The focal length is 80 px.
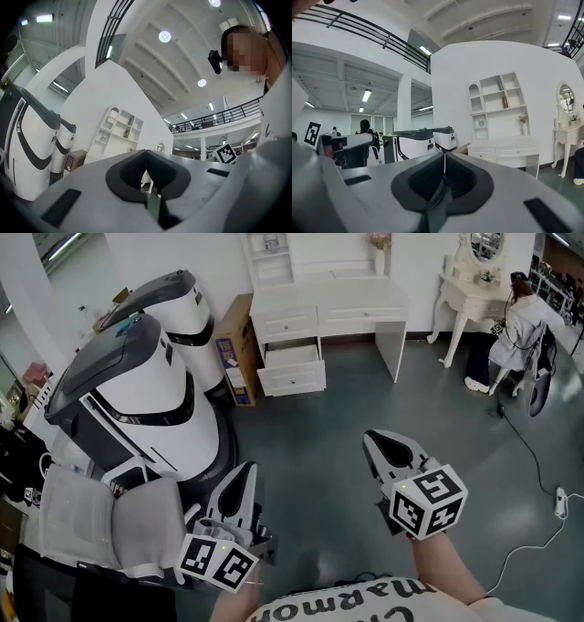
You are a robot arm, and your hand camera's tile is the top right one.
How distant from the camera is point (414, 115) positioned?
231.61 inches

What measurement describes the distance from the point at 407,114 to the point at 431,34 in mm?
4167

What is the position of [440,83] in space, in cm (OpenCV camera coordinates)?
(7.2, -95.0, 226.3)

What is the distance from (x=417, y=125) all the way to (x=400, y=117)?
163.67 inches

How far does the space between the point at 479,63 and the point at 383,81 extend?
2.786 meters

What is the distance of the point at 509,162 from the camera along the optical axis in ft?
2.600

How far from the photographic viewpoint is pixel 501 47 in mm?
1214

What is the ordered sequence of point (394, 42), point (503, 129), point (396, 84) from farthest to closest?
point (396, 84) > point (394, 42) > point (503, 129)

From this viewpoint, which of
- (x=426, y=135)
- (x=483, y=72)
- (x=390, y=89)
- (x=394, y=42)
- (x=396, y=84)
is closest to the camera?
(x=426, y=135)

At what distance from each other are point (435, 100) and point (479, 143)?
1616 mm

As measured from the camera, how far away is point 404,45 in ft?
6.626

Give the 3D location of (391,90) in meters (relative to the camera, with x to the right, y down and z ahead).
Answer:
(-1.816, -0.948, 2.894)

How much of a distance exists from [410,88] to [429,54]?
2051 millimetres

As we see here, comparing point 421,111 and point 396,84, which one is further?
point 421,111

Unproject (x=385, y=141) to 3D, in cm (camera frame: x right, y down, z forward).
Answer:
(-71.3, 34.4, 102.4)

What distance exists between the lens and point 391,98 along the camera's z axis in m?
3.216

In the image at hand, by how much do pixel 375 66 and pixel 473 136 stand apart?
2.437m

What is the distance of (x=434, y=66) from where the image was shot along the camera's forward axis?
2.465m

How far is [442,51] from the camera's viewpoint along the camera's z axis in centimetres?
226.8

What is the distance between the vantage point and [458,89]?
1901 mm

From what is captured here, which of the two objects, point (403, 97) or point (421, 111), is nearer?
point (403, 97)

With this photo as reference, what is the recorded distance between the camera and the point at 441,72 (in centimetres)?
225.3

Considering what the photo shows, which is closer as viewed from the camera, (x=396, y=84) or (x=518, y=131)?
(x=518, y=131)
